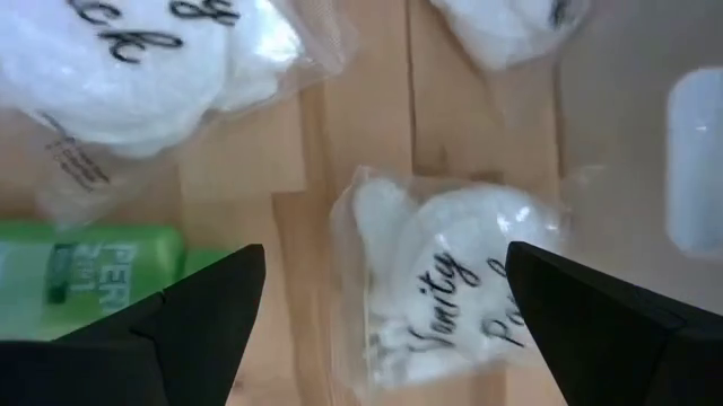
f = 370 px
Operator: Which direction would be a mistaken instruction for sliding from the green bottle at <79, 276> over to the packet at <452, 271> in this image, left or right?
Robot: left
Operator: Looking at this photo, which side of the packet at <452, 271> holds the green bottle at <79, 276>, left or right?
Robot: left
